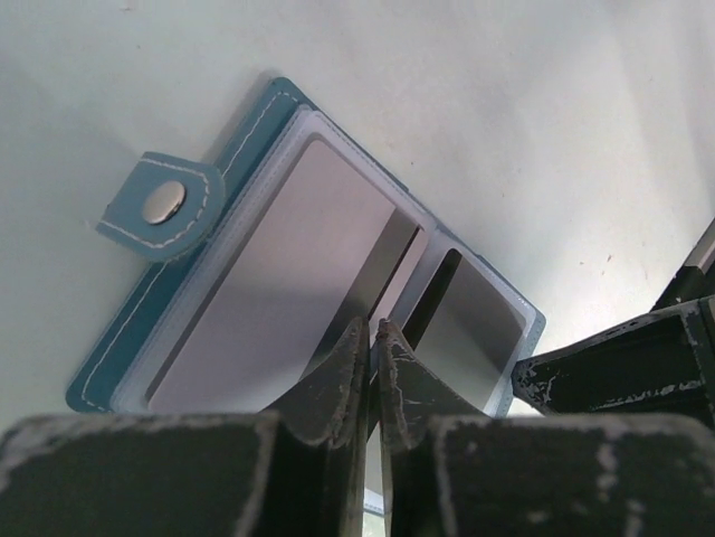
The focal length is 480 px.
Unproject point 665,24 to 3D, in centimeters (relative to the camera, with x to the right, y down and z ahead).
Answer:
(16.6, -13.2, 25.0)

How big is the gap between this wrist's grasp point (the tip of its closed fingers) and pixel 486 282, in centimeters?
5.5

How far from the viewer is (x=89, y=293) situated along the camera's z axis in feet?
0.399

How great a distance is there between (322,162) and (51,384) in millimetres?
90

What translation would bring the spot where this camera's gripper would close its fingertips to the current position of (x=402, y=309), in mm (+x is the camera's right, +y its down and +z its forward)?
(10, -5, 11)

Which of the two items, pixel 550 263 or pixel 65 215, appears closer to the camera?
pixel 65 215

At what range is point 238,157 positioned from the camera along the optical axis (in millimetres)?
134

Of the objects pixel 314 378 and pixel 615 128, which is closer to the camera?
pixel 314 378

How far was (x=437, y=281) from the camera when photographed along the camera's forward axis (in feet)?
0.548

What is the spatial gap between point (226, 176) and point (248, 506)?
112 mm

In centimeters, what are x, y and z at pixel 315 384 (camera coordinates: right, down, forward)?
(-0.8, 2.2, 9.3)

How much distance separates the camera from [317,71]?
0.147 m

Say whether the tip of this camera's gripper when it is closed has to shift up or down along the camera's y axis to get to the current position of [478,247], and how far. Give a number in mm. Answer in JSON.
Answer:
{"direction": "up", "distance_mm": 27}

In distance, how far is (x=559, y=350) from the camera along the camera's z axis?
0.180m

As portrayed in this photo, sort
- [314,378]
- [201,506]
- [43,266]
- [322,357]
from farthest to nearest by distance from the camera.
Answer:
1. [322,357]
2. [43,266]
3. [314,378]
4. [201,506]

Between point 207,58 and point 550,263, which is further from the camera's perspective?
point 550,263

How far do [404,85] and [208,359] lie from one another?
4.31 inches

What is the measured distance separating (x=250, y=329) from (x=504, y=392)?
0.113 metres

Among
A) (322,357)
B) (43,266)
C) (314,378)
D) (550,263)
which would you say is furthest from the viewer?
(550,263)

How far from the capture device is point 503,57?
0.188 m

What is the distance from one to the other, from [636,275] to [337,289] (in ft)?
0.653

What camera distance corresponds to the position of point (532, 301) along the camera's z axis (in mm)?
215

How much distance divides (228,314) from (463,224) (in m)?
0.098

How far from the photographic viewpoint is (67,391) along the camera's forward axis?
0.121 metres

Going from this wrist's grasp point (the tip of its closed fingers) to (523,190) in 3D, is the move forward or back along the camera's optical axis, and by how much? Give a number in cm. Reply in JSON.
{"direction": "forward", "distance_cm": 5.4}

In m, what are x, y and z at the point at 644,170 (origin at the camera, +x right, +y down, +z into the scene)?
(0.157, -0.053, 0.254)

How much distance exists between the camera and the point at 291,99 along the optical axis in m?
0.140
